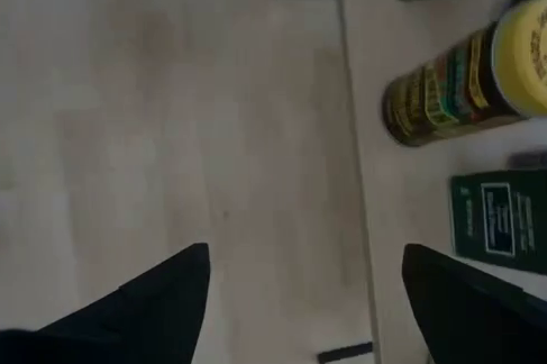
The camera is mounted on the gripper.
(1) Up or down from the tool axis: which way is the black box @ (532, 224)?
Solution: down
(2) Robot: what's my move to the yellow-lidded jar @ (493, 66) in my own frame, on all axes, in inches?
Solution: 3.3 inches right / 2.1 inches up / 2.7 inches forward
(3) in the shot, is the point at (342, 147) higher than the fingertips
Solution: yep
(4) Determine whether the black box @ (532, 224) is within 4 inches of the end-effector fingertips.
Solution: nope
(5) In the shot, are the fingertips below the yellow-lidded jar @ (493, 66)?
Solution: yep
